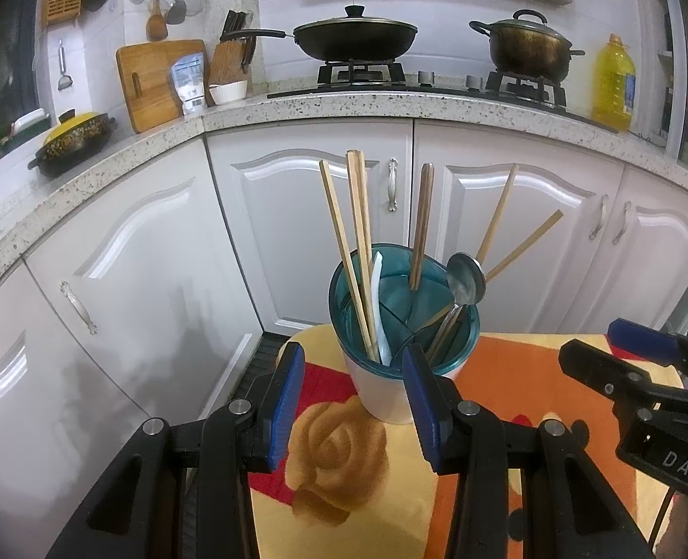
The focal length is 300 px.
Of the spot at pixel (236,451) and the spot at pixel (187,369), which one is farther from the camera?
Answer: spot at pixel (187,369)
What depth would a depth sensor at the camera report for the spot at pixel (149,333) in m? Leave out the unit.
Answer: 0.494
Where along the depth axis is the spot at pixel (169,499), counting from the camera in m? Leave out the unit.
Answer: 0.050
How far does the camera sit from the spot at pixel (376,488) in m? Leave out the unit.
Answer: 0.224
